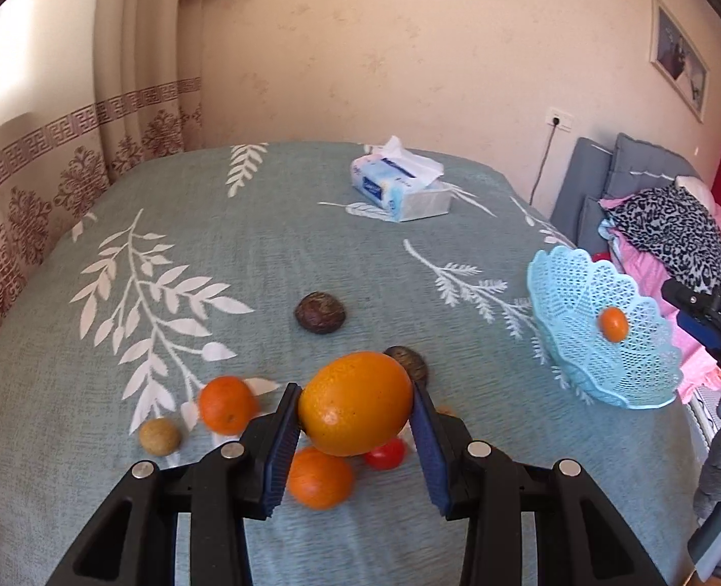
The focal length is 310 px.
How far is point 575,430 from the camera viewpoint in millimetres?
200

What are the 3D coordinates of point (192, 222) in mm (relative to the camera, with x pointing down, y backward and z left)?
(-92, -347, 211)

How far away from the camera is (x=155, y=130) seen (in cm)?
58.5

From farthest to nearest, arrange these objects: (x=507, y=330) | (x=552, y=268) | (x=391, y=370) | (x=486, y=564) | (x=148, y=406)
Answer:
(x=552, y=268)
(x=507, y=330)
(x=148, y=406)
(x=391, y=370)
(x=486, y=564)

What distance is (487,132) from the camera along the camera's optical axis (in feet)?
3.73

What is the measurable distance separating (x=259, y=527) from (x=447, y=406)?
0.15m

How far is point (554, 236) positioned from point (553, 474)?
0.49 m

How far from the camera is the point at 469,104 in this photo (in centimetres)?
104.9

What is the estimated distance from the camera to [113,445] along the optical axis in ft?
0.48

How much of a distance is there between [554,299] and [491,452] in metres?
0.30

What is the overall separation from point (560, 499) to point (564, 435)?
0.672ft

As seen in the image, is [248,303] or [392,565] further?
[248,303]

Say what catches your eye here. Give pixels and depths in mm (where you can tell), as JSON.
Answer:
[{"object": "teal leaf-print tablecloth", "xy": [207, 205], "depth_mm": 380}, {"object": "red tomato", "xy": [385, 454]}, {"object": "tissue box", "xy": [402, 187], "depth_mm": 373}, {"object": "small tan fruit", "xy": [159, 435], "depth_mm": 152}, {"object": "light blue lattice basket", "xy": [582, 339], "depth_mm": 274}]

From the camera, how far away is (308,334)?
0.819 ft

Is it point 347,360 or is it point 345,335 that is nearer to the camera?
point 347,360

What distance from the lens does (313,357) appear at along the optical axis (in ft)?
0.77

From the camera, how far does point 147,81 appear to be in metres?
0.49

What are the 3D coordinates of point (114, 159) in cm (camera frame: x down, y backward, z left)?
(-27.3, -43.1, 48.2)
